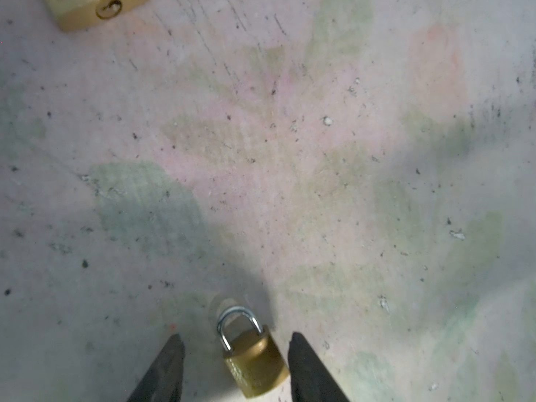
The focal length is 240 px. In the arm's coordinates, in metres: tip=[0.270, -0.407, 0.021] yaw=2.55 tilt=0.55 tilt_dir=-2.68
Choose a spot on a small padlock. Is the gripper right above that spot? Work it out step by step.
Small padlock: at (253, 365)
Spot straight below the gripper: (225, 334)
Error right in the image: about 0.008 m
Error up in the image: about -0.008 m
Image right, in the arm's axes = (cos(yaw), sin(yaw)) = (cos(2.55), sin(2.55)) = (-0.830, 0.558)
Image up, in the arm's axes = (-sin(yaw), cos(yaw)) = (-0.558, -0.830)
Move = error right * image right + error up * image up = 0.008 * (-0.830, 0.558) + (-0.008) * (-0.558, -0.830) = (-0.002, 0.011) m
Goal = tip + move = (0.270, -0.407) + (-0.002, 0.011) = (0.268, -0.396) m
Length of the move = sqrt((-0.002)^2 + 0.011^2) = 0.011 m
Lined up (within 0.02 m)? 0.011 < 0.02, so yes
